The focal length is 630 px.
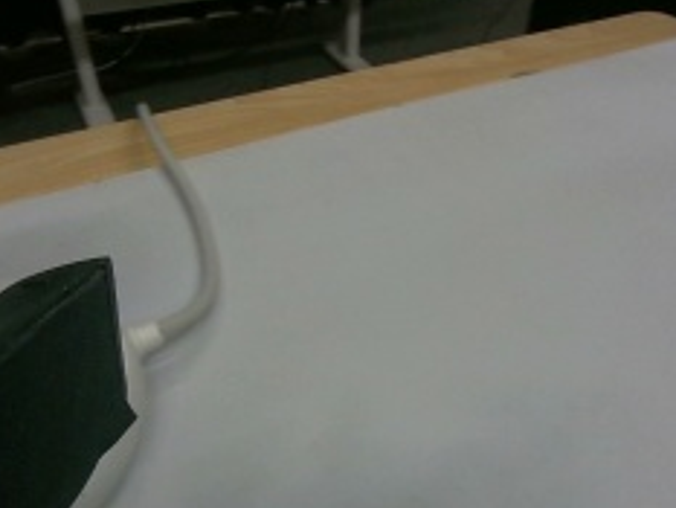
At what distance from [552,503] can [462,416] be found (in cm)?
4.4

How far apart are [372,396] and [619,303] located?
129 millimetres

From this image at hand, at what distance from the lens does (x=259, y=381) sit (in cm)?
24.6

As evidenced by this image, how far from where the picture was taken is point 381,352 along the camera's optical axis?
10.21 inches

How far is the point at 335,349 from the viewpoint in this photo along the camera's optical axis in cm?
26.0

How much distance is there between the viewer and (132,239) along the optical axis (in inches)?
12.15

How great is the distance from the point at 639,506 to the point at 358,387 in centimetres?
10.8

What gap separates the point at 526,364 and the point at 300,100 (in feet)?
0.907

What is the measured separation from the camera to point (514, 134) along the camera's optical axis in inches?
15.72

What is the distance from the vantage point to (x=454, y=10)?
85.73 inches

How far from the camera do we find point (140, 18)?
177.0 centimetres

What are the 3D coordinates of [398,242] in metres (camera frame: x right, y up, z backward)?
(0.031, 0.006, -0.314)

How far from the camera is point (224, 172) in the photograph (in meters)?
0.357

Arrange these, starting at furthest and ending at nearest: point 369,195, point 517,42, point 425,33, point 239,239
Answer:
point 425,33 > point 517,42 > point 369,195 > point 239,239

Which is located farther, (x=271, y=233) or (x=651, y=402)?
(x=271, y=233)

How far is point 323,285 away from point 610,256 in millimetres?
146

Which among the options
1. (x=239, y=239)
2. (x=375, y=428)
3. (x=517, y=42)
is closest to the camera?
(x=375, y=428)

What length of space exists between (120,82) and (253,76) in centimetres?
34.0

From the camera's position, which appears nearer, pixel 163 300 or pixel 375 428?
pixel 375 428

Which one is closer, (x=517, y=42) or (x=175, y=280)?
(x=175, y=280)

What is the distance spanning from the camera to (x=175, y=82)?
1653mm

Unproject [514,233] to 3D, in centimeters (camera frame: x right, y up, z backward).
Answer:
(9.2, 1.0, -32.2)

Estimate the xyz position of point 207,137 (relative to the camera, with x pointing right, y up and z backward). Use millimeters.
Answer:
(-85, 76, -414)
